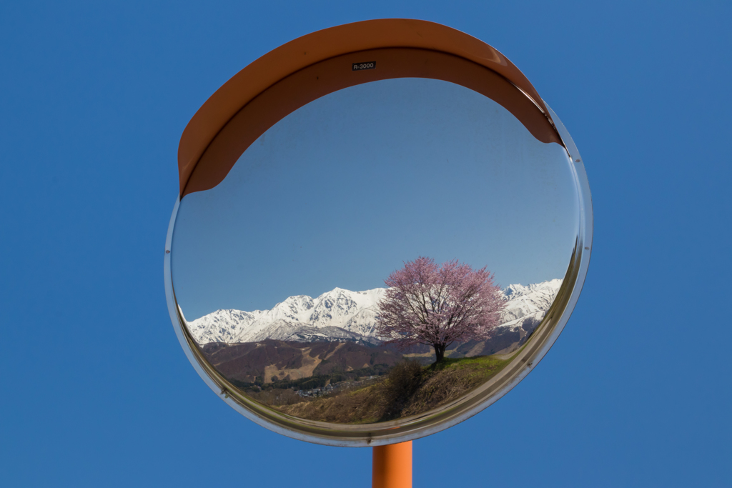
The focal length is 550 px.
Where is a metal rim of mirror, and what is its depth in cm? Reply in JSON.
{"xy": [325, 78], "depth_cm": 110.3}
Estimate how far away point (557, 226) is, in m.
1.007
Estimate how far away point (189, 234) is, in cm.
116.8
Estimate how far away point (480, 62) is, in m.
1.023
